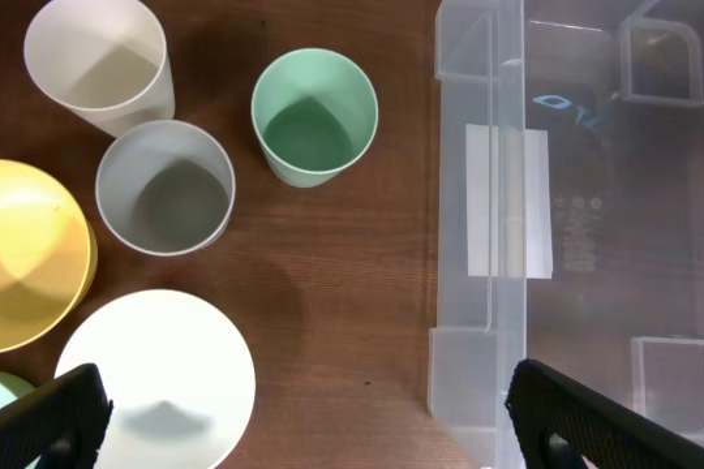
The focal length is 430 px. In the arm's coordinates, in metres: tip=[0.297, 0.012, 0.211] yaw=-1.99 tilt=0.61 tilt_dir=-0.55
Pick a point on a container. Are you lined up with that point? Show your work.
Container: pixel (586, 82)
Where the gripper would land if it went straight down: (281, 325)
Offset right in the image: about 0.262 m
Offset up in the image: about 0.211 m
Image right, in the arm's axes = (cos(yaw), sin(yaw)) = (cos(-1.99), sin(-1.99)) = (-0.407, -0.913)
Image up, in the arm's axes = (-sin(yaw), cos(yaw)) = (0.913, -0.407)
Move = offset right * image right + offset up * image up = 0.262 * (-0.407, -0.913) + 0.211 * (0.913, -0.407) = (0.086, -0.325) m
Goal = tip + move = (0.297, 0.012) + (0.086, -0.325) = (0.383, -0.313) m
Length of the move = sqrt(0.086^2 + (-0.325)^2) = 0.336 m
Lined up (within 0.02 m)? 0.336 >= 0.02, so no
